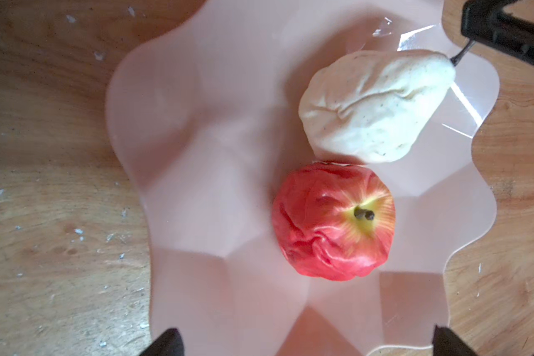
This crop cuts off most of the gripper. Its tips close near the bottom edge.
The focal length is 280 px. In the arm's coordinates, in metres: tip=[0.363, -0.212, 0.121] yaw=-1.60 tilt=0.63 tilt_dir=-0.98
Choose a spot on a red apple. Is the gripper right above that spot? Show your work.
Red apple: at (334, 215)
Spot straight below the gripper: (232, 261)
Offset right in the picture ≈ 0.040 m
Offset up in the picture ≈ 0.029 m
Picture right, in the arm's axes = (cos(yaw), sin(yaw)) = (cos(-1.60), sin(-1.60)) = (-0.029, -1.000)
Picture up, in the arm's axes = (-sin(yaw), cos(yaw)) = (1.000, -0.029)
Move = offset right × picture right + offset up × picture up = 0.040 × (-0.029, -1.000) + 0.029 × (1.000, -0.029) = (0.028, -0.041) m
New position = tip + move = (0.363, -0.212) + (0.028, -0.041) = (0.391, -0.253) m
Distance to move = √(0.028² + (-0.041)²) = 0.050 m
Lined up (within 0.02 m)? 0.050 ≥ 0.02, so no
